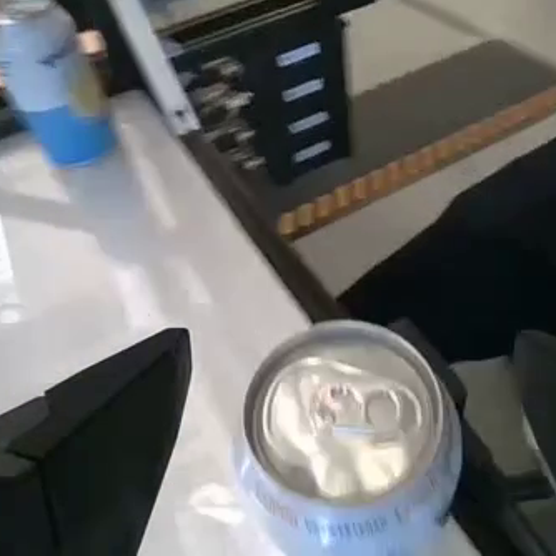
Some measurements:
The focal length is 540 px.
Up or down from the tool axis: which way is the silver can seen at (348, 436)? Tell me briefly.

Move down.

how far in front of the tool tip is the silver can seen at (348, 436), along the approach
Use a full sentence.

Depth-wise, along the approach, the silver can seen at (348, 436) lies in front of the fingers by 18 mm.

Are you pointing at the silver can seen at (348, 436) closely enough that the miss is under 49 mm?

yes

